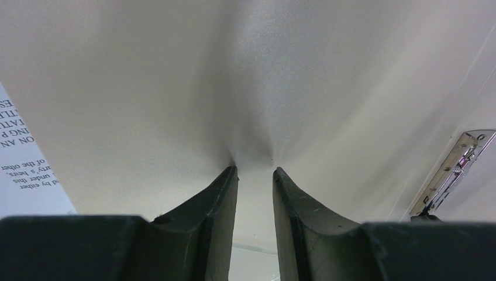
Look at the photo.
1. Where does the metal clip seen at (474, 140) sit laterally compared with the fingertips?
183 millimetres to the right
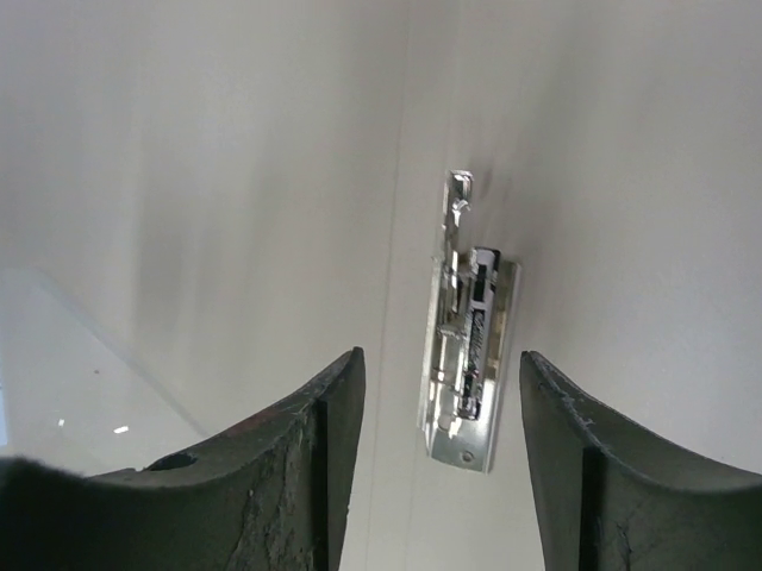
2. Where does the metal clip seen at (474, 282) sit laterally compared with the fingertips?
12 millimetres to the right
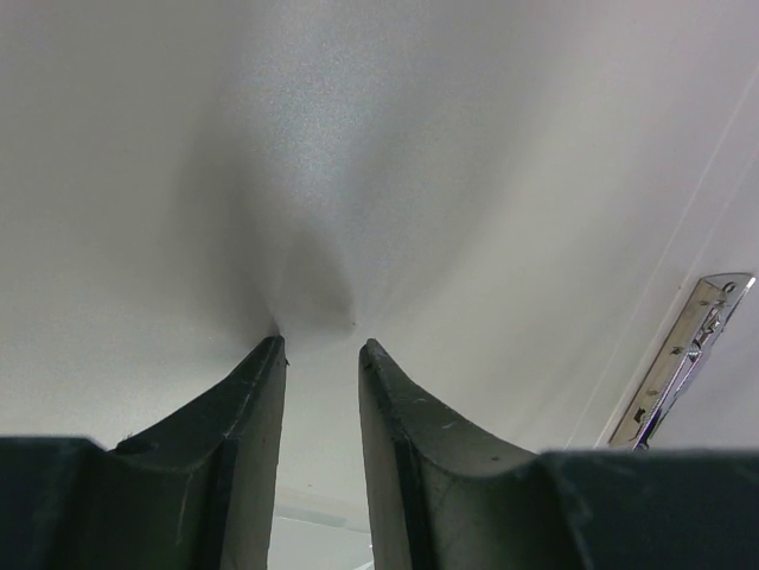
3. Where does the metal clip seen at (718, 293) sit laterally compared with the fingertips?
174 millimetres to the right
